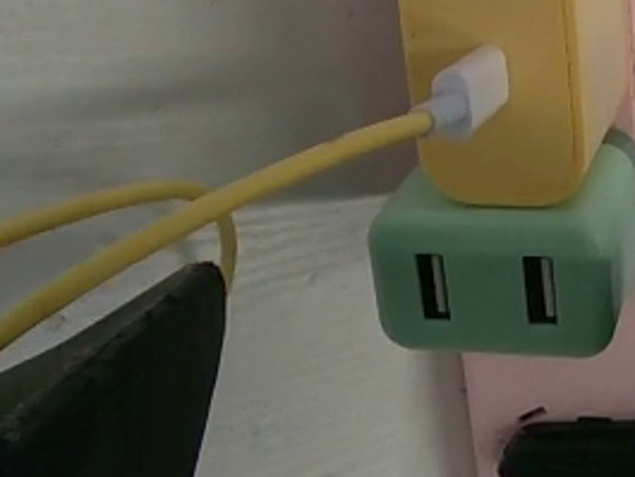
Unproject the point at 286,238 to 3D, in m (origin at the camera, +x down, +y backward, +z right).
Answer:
(0.000, -0.204, -0.006)

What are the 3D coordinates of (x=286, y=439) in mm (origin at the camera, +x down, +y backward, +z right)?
(44, -219, -6)

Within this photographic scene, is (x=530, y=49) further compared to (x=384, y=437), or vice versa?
(x=384, y=437)

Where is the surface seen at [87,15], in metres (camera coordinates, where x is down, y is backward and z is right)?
(-0.040, -0.173, -0.041)

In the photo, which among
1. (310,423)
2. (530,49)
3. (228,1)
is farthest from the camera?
(310,423)

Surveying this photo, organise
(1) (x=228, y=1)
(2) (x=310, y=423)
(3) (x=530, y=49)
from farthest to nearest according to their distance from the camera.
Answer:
(2) (x=310, y=423), (1) (x=228, y=1), (3) (x=530, y=49)

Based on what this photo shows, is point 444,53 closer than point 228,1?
Yes

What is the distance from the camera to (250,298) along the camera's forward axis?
20.4 centimetres

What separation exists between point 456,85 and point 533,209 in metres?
0.026

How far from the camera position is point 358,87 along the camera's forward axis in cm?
20.0

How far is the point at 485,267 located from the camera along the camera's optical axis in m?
0.145

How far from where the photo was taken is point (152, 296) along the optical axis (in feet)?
0.438

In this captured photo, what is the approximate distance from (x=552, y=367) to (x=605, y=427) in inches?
0.67

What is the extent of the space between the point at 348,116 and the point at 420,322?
6.2cm

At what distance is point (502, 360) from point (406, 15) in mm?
99

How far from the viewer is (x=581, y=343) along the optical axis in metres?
0.144

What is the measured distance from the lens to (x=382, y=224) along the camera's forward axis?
0.152m

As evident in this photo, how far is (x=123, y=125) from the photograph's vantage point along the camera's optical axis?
0.597 feet

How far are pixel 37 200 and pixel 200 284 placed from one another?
52 mm

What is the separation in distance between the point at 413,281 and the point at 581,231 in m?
0.029

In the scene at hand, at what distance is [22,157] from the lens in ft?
0.579

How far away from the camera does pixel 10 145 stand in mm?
175
